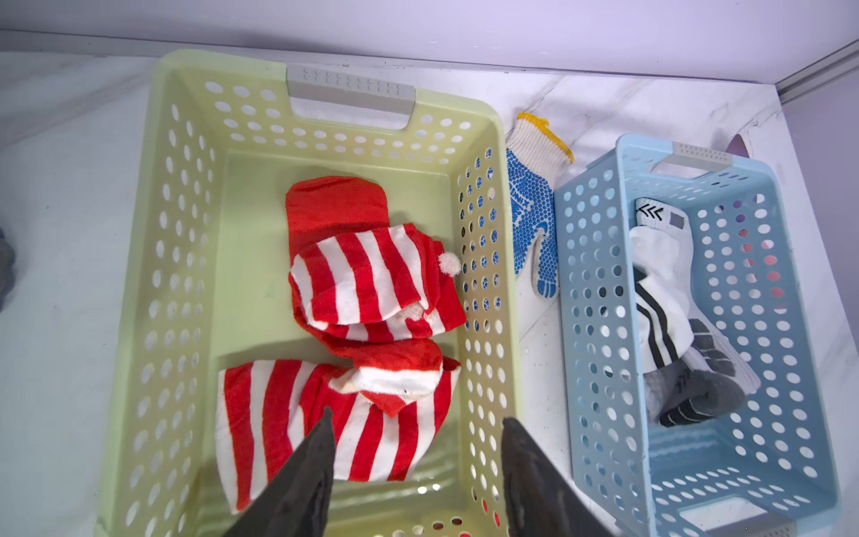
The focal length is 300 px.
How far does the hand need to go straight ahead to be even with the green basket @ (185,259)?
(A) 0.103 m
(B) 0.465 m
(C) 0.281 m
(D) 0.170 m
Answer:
A
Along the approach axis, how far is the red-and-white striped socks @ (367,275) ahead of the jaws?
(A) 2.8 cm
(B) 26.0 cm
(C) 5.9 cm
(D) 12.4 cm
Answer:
D
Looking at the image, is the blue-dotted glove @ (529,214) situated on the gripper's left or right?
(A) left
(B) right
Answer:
B
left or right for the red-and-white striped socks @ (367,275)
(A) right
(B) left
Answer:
B
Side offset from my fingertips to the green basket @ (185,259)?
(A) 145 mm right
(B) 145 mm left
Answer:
B
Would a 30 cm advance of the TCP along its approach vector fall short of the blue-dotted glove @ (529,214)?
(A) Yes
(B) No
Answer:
B
